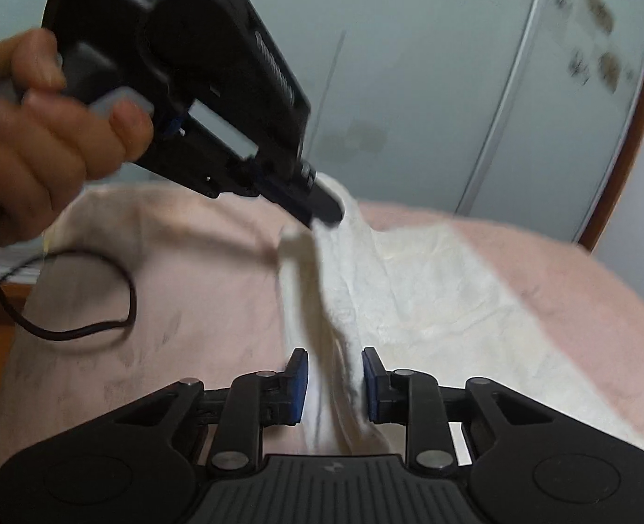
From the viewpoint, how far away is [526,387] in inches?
9.02

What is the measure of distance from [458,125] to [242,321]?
34.55 inches

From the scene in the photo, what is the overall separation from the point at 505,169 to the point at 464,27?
1.664 feet

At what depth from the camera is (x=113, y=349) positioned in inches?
7.29

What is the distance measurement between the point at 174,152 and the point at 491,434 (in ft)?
0.64

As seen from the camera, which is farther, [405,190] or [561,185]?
[561,185]

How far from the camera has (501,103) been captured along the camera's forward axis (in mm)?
873

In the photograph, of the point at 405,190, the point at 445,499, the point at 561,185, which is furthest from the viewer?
the point at 561,185

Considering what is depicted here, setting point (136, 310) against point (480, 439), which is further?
point (136, 310)

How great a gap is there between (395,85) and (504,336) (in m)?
0.69

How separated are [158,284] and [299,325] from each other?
108 millimetres

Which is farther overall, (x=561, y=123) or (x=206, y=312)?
(x=561, y=123)

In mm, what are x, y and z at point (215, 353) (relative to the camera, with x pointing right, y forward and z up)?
(-66, 205, -55)

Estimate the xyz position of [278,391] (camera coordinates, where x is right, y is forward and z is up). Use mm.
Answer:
(-13, 100, -38)

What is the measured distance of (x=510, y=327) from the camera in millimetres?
288

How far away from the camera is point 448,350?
248 mm

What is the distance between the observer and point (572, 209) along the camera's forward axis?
4.376 ft

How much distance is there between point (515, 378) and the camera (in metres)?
0.23

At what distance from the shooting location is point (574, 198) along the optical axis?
1291mm

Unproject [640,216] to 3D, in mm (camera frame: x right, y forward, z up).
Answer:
(1472, 1147, 241)

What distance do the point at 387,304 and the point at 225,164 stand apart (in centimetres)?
15.7

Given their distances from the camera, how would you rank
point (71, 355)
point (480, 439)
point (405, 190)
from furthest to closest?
point (405, 190)
point (71, 355)
point (480, 439)

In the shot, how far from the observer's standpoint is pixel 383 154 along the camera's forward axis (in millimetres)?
865
